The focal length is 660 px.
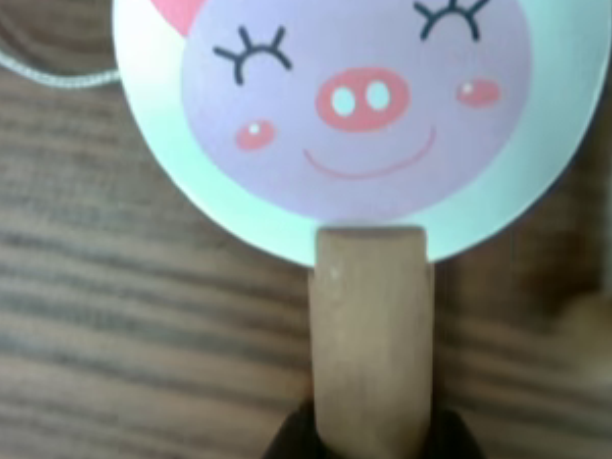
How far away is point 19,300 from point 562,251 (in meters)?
0.074

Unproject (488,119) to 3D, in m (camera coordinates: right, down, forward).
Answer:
(0.019, -0.012, 0.068)

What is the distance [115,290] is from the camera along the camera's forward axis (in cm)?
9.4

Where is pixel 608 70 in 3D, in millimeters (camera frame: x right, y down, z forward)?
(36, -19, 74)

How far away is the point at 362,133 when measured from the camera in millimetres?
69

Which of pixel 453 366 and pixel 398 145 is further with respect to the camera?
pixel 453 366

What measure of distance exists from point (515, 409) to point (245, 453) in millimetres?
41

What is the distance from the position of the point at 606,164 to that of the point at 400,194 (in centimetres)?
2.8

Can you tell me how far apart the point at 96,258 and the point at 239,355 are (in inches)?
0.93

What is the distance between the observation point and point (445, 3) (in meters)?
0.063

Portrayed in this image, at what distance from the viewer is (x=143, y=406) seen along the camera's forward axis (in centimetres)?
10.2

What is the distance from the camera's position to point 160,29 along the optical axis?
69mm

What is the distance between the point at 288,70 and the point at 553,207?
38 mm

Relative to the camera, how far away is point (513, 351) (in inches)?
3.58

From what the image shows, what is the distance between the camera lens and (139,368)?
99 mm

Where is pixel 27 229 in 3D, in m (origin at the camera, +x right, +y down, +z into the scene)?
(-0.036, 0.000, 0.092)

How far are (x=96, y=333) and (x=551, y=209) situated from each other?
0.065 m

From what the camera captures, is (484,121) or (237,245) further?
(237,245)

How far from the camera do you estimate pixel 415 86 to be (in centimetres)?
6.6

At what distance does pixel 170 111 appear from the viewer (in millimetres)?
73

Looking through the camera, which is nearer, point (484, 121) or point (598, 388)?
point (484, 121)
